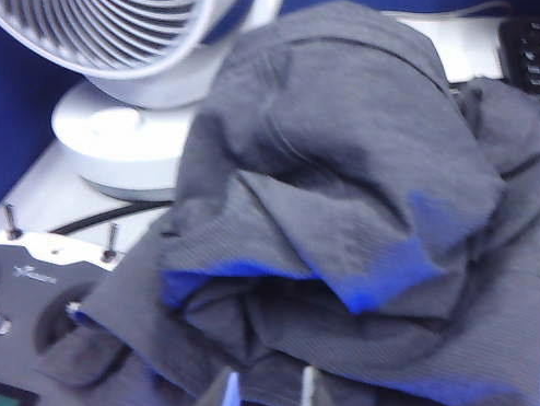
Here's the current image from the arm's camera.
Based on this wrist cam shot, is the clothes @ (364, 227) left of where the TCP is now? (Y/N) N
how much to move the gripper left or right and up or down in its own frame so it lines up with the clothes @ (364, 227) 2.6 cm to the right and 3.4 cm down
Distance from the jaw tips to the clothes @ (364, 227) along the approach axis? 9.6 cm
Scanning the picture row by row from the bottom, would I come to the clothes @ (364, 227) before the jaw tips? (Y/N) N
